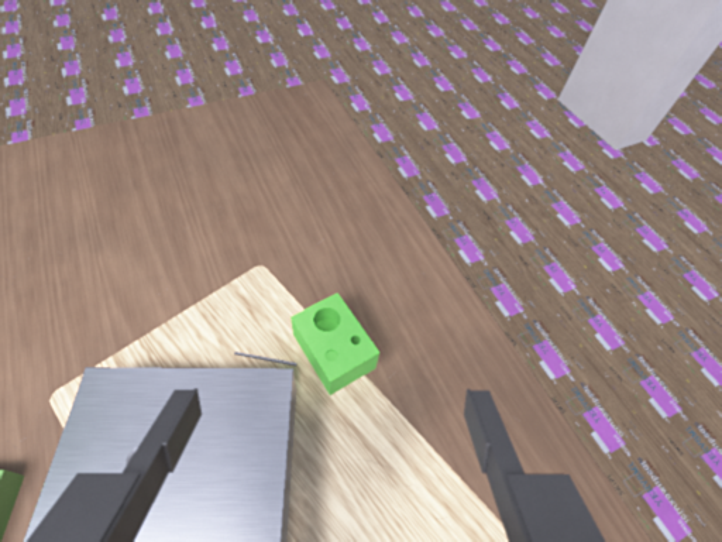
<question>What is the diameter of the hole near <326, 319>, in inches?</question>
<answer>0.9 inches</answer>
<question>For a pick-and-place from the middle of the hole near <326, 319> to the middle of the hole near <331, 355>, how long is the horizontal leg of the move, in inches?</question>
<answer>1.3 inches</answer>
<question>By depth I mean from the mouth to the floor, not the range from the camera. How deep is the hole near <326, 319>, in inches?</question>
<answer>0.9 inches</answer>
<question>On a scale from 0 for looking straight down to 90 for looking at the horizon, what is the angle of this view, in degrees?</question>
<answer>35 degrees</answer>
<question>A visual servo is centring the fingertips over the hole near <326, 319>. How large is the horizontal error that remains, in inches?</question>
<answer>5.0 inches</answer>
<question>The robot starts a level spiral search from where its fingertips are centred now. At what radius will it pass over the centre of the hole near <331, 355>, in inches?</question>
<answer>3.7 inches</answer>
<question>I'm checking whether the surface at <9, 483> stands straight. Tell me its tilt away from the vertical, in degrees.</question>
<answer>0 degrees</answer>
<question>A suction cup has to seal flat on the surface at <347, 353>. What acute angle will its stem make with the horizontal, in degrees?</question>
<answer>90 degrees</answer>
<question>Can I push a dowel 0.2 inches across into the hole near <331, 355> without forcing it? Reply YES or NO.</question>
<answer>YES</answer>
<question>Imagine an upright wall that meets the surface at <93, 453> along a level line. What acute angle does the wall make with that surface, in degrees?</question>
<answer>90 degrees</answer>
